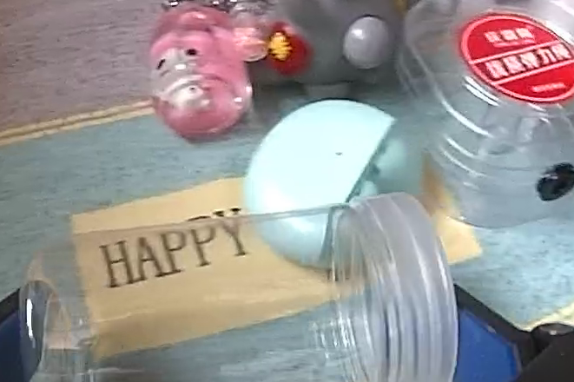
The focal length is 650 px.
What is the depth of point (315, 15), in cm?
19.9
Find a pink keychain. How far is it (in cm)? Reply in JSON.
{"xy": [201, 86], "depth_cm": 21.3}
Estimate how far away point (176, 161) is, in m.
0.217
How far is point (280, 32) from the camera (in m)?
0.206
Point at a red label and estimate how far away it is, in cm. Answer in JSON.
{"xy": [514, 55], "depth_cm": 19.5}
